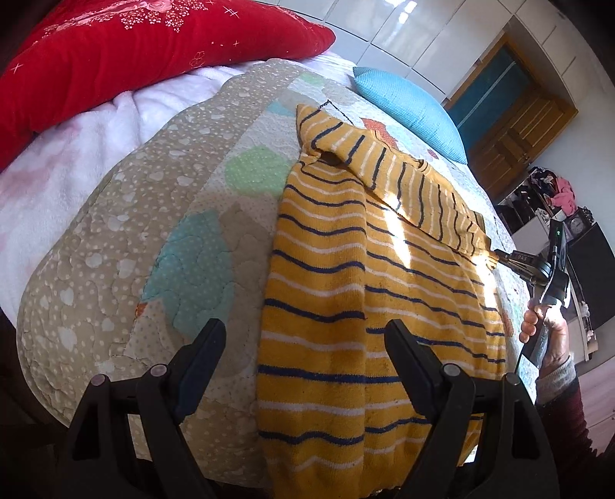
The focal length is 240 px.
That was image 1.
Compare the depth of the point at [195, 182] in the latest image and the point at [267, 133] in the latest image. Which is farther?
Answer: point at [267, 133] in the latest image
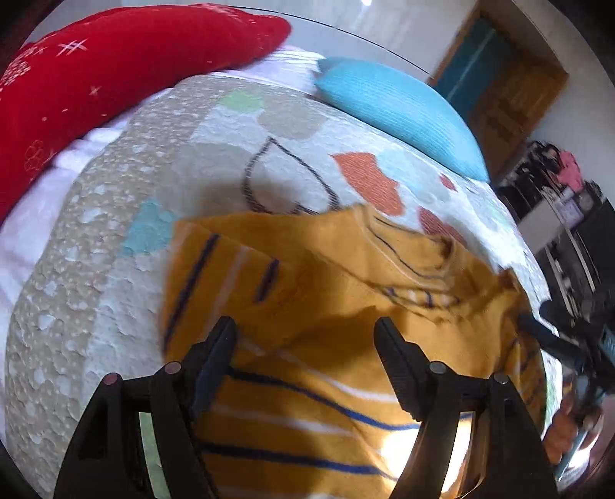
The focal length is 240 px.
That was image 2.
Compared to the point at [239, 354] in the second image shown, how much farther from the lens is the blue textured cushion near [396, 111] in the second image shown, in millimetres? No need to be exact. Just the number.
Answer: 238
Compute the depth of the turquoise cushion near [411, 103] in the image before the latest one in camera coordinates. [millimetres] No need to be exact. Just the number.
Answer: 514
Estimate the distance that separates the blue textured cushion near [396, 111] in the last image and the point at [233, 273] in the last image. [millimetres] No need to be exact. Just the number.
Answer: 400
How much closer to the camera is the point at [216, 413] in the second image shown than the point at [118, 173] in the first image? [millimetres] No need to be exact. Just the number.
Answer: 66
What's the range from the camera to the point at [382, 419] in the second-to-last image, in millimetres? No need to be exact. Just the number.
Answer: 135
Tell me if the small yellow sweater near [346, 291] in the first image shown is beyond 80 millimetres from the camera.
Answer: yes
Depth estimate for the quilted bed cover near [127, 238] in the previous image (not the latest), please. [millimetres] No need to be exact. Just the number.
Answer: 130
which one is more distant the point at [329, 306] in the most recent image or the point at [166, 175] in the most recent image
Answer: point at [166, 175] in the most recent image
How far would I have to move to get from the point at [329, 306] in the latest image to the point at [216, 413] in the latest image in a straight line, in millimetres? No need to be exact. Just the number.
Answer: 82
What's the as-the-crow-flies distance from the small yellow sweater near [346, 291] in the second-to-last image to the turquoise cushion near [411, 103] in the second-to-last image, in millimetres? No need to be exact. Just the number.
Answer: 637
